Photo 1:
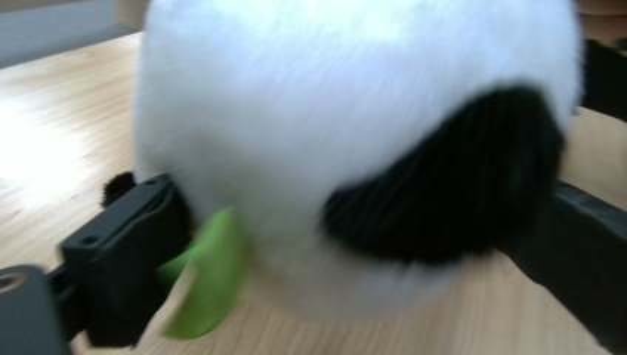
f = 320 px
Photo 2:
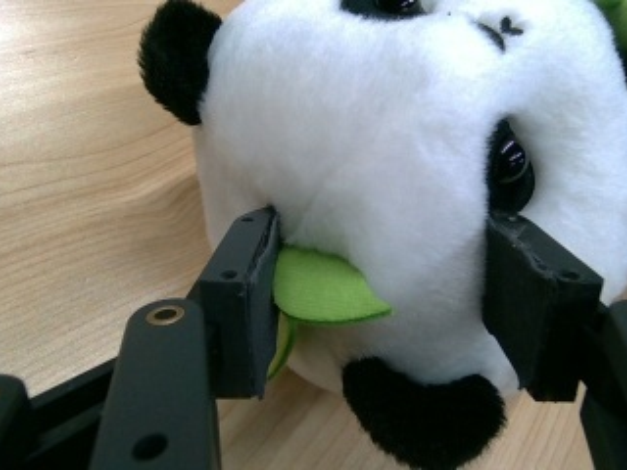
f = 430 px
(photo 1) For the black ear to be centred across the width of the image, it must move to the left.
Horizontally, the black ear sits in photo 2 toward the left.
